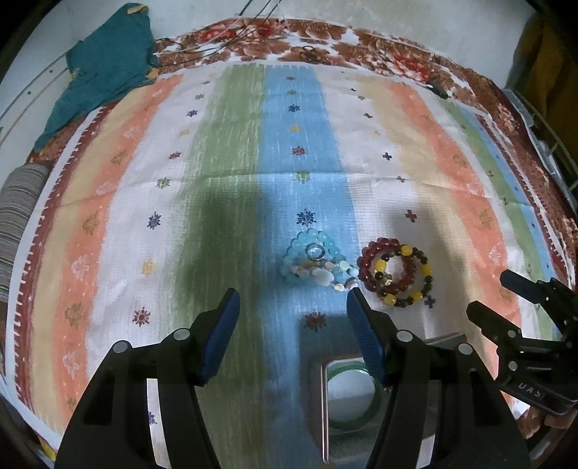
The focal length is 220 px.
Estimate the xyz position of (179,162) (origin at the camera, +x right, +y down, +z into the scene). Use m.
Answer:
(-0.164, -0.109, 0.278)

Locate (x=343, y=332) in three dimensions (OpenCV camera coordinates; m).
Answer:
(0.051, 0.096, 0.207)

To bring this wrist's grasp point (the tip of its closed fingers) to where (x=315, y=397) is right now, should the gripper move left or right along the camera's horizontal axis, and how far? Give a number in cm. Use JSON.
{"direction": "right", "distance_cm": 1.9}

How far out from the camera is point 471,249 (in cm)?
25.8

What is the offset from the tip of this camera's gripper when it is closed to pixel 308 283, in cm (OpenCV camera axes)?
(1.6, 1.2, 9.6)

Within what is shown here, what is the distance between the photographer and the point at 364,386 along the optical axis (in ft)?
0.581

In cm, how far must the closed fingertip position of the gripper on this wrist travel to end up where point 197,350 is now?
7.1

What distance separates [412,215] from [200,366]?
0.292 meters

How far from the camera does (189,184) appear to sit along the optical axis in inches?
10.34

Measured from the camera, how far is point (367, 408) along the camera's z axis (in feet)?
0.543

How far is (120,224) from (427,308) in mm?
402

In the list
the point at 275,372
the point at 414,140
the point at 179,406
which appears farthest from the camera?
the point at 414,140

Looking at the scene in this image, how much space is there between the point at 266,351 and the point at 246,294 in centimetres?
5.9

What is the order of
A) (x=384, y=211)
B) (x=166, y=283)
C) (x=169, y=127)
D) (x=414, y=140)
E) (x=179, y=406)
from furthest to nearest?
(x=414, y=140), (x=169, y=127), (x=384, y=211), (x=166, y=283), (x=179, y=406)

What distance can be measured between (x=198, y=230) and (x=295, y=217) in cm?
11.4

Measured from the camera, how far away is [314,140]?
0.316m

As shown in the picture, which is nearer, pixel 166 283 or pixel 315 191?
pixel 166 283

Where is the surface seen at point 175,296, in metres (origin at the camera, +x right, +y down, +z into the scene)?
(-0.121, 0.060, 0.202)

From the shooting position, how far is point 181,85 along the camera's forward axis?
14.98 inches

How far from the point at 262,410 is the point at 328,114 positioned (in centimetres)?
43.8

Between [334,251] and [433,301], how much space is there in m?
0.140

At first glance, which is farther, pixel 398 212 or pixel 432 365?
pixel 398 212

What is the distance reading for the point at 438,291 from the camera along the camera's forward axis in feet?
0.747

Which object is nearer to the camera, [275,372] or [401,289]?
[275,372]

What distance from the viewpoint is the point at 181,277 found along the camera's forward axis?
21.2cm

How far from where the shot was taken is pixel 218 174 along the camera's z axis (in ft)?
0.900

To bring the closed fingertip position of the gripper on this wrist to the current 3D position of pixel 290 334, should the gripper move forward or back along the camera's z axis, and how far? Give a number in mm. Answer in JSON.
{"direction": "forward", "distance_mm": 71}
